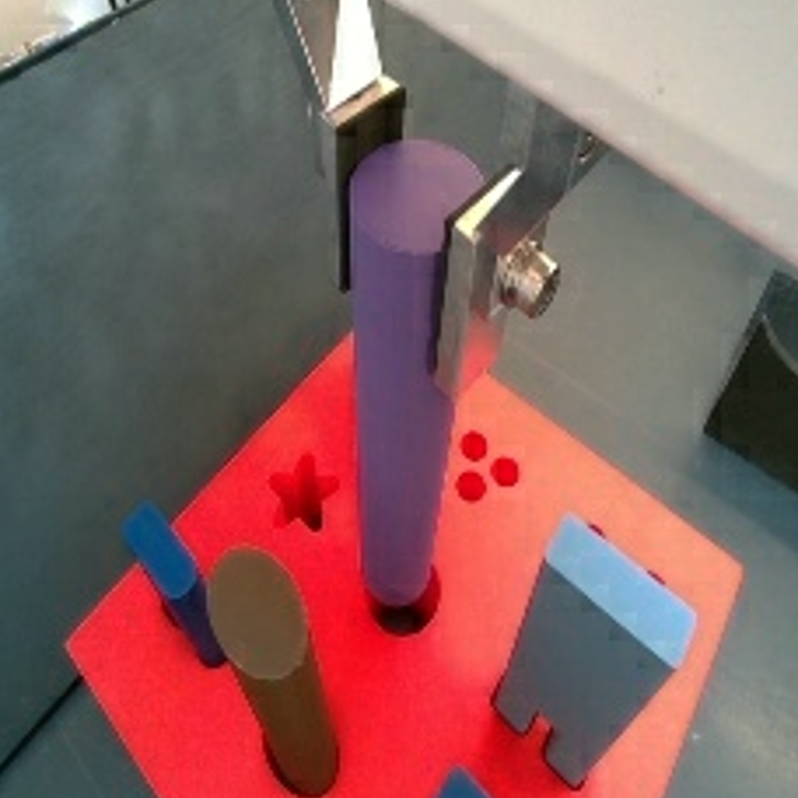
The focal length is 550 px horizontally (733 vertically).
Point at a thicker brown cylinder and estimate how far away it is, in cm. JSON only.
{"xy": [260, 617], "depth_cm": 15.1}
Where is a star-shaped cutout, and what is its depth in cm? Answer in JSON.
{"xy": [302, 491], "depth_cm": 30.6}
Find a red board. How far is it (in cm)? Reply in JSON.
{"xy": [407, 712], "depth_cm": 23.5}
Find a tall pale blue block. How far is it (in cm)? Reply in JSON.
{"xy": [596, 638], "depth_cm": 15.7}
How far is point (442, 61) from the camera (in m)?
0.444
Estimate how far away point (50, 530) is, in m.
0.283
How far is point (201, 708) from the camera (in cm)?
23.7
